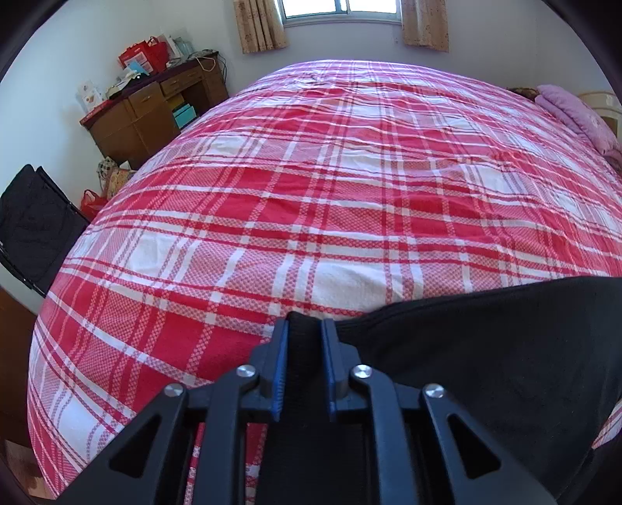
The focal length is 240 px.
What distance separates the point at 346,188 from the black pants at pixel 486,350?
Approx. 6.7 inches
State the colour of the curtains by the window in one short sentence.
The curtains are beige.
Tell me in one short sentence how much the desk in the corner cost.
The photo can't show what the desk cost, so I can't tell.
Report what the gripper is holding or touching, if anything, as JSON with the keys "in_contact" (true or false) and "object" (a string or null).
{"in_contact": true, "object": "black cloth"}
